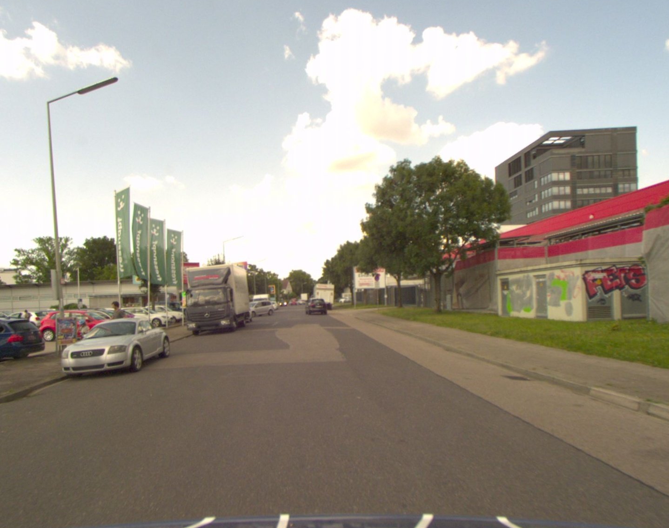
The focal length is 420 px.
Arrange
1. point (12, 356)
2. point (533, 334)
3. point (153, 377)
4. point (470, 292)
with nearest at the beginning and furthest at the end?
point (153, 377)
point (12, 356)
point (533, 334)
point (470, 292)

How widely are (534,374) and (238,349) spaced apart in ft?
29.4

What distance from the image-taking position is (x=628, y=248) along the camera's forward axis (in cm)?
2162

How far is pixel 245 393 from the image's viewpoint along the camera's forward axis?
736cm

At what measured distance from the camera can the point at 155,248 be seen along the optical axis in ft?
82.1

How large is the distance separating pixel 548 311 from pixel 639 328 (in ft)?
20.1

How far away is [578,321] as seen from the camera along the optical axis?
19.9 meters

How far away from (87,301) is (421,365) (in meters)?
54.3

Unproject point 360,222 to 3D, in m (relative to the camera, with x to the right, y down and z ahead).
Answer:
(1.57, -2.83, 30.81)

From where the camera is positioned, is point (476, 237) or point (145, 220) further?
point (476, 237)

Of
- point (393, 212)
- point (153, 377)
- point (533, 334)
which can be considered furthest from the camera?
point (393, 212)

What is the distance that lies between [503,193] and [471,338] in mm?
14034

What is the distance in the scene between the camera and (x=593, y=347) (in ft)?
39.3

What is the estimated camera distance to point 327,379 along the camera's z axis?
8.89 metres

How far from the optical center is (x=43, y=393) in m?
8.50

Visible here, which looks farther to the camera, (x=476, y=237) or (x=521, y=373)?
(x=476, y=237)

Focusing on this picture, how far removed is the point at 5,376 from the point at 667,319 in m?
20.1

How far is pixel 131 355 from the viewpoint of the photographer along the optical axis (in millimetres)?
9673

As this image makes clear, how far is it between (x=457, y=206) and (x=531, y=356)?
48.5 ft

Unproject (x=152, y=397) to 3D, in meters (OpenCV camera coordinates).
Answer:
(-3.41, 2.47, 7.31)

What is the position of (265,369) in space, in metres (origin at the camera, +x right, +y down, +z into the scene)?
(-1.74, 2.57, 9.95)

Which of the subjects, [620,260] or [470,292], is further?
[470,292]

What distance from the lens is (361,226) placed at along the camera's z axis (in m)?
30.8
